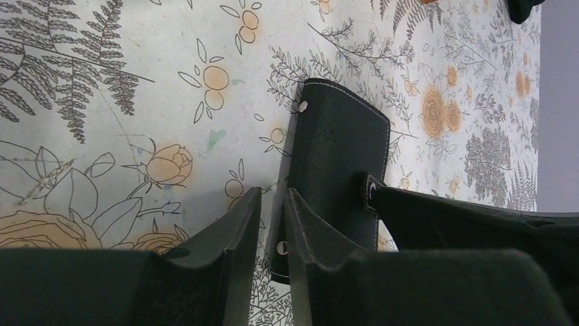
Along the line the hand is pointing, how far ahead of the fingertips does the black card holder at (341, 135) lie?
4 centimetres

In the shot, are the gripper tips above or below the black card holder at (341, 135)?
below

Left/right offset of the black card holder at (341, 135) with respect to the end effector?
right 4 centimetres

